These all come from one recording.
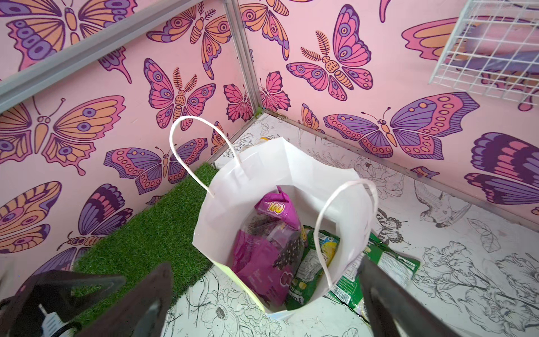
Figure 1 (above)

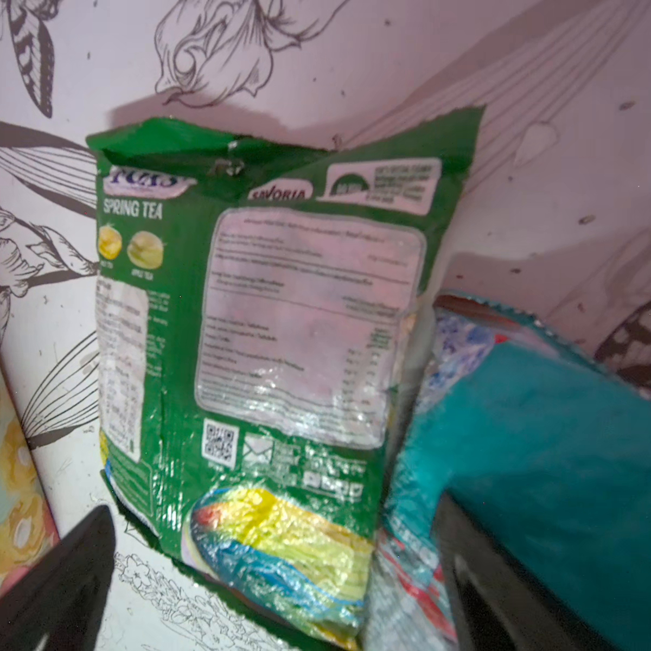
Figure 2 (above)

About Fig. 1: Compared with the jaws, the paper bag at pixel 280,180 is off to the right.
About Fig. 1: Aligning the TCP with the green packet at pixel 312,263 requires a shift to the right.
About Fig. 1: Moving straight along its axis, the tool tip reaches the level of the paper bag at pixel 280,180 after 10.4 inches.
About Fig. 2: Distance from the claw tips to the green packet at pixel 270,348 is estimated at 1.7 inches.
